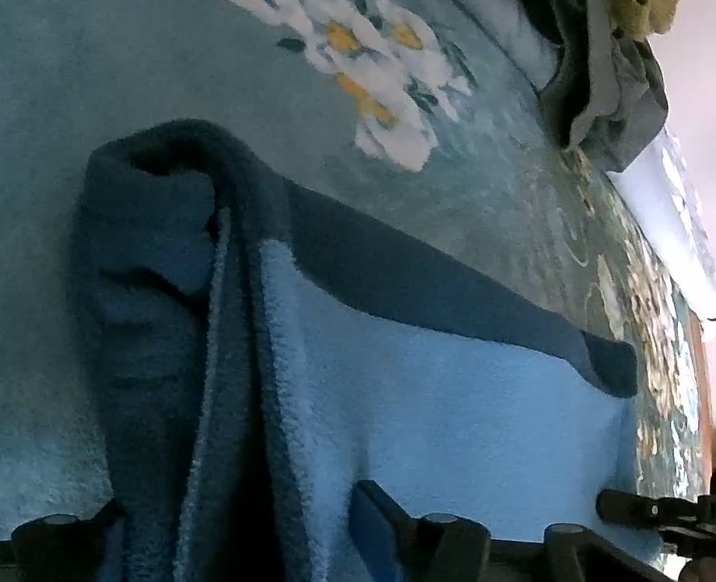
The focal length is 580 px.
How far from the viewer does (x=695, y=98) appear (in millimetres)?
2250

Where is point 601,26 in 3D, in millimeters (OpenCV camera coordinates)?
(208, -219, 417)

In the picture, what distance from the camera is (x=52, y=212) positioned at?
139 millimetres

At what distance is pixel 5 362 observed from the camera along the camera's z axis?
119mm

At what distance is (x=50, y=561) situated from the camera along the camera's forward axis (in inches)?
2.73

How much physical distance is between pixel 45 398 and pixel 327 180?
0.150 m

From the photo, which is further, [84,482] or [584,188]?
[584,188]

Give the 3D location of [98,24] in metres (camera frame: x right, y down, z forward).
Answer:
(-0.083, -0.092, 0.167)

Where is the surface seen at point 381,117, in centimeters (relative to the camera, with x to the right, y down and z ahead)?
(1.4, -8.8, 28.9)

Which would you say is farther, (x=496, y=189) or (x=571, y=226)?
(x=571, y=226)

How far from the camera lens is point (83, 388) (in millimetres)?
133

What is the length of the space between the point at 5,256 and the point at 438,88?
29.0 centimetres

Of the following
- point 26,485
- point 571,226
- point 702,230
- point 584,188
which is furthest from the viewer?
point 702,230

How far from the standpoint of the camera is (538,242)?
16.15 inches

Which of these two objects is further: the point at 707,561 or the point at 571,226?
the point at 571,226

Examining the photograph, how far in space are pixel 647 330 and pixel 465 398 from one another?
58.0 cm

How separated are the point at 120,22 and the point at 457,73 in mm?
261

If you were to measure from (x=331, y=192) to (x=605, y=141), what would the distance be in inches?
14.87

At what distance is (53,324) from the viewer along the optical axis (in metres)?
0.131

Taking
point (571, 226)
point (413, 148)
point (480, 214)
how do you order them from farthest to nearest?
point (571, 226) > point (480, 214) > point (413, 148)

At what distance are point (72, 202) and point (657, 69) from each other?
1.991 feet

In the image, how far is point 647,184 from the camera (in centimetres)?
69.2

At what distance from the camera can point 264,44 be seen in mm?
234
